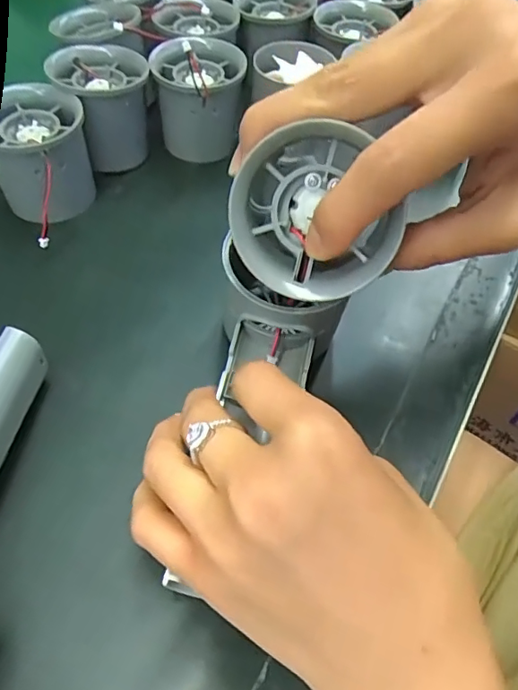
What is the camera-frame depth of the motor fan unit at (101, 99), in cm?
31.2
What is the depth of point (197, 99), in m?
0.299
